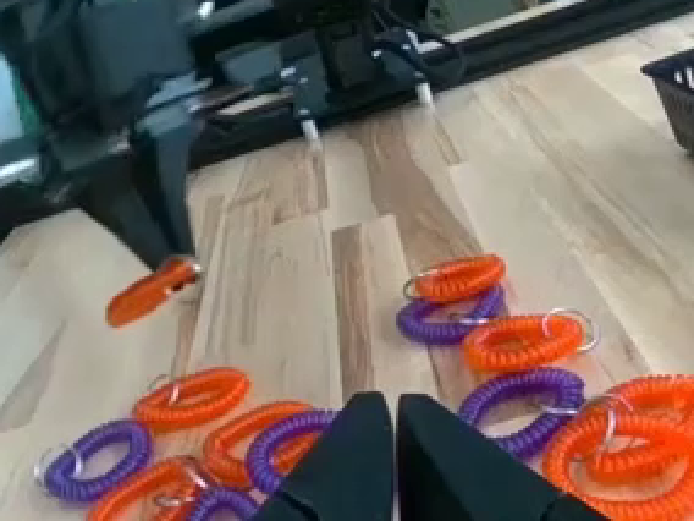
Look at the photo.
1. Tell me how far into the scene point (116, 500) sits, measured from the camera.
0.347 m
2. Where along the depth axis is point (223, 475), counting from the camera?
0.338 m
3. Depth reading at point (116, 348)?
0.483 m
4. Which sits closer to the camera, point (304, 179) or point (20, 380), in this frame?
point (20, 380)
